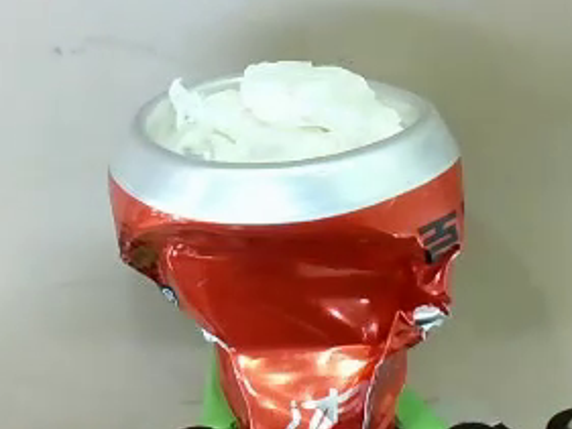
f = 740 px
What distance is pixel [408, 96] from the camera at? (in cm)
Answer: 11.1cm.
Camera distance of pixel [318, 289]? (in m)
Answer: 0.101m.
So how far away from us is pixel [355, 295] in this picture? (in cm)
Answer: 10.1cm.
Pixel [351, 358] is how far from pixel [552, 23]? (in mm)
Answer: 90mm.
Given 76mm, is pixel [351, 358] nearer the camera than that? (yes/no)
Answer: No.
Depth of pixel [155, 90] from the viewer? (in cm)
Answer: 16.1cm.
